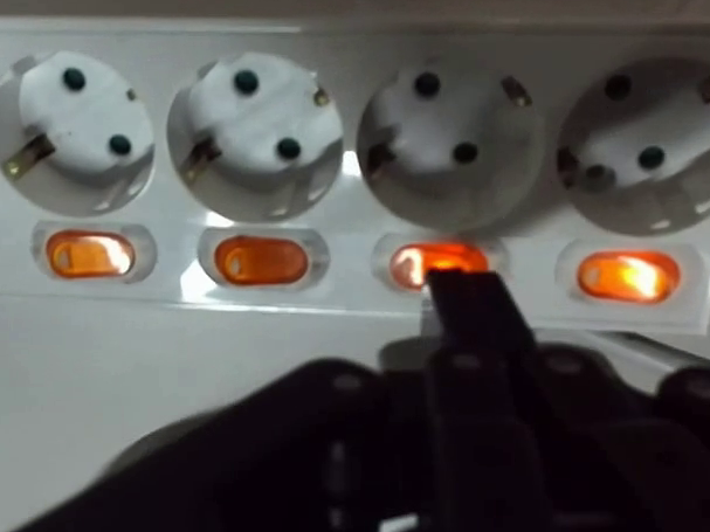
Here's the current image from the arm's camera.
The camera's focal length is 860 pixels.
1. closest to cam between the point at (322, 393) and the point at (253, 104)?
The point at (322, 393)
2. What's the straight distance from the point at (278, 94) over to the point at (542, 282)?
75 millimeters
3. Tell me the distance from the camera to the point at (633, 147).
200 millimeters
